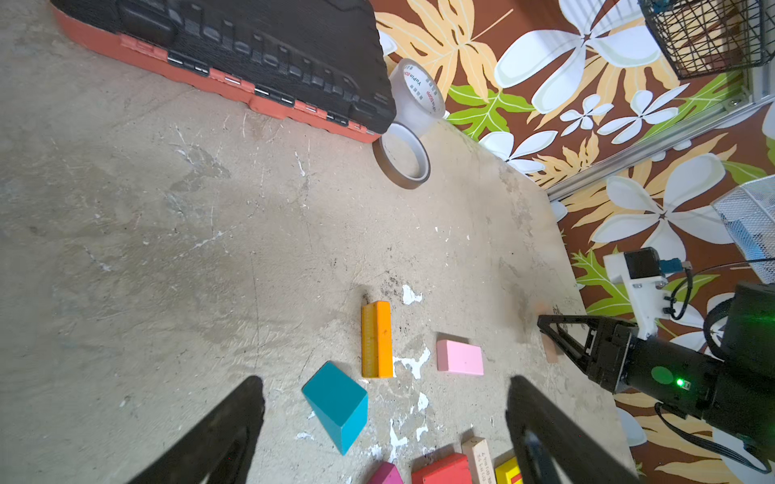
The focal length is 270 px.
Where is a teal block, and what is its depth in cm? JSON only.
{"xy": [337, 399], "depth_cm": 19.9}
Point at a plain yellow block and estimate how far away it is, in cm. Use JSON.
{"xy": [375, 313], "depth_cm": 23.8}
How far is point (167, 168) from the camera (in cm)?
19.9
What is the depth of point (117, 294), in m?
0.16
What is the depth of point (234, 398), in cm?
8.0
